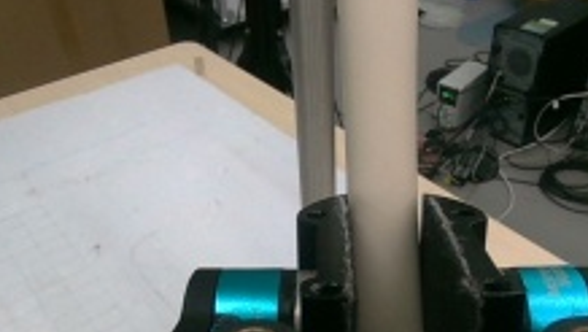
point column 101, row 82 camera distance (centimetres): 83
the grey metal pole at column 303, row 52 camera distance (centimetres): 27
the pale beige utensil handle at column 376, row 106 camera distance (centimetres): 10
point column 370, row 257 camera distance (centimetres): 11
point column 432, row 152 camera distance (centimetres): 180
